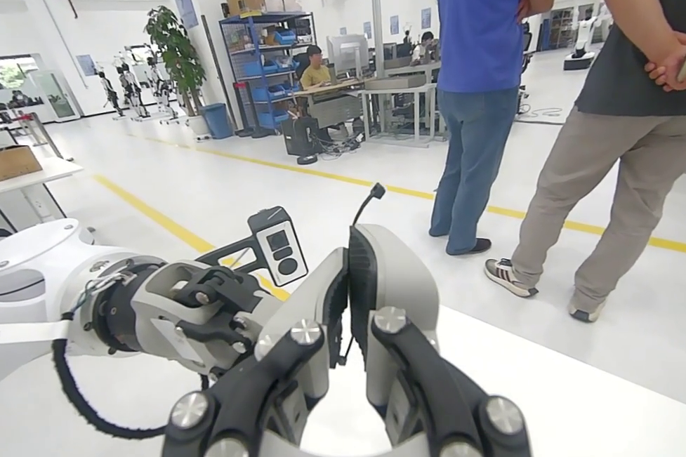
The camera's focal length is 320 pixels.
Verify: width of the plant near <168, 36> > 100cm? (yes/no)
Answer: No
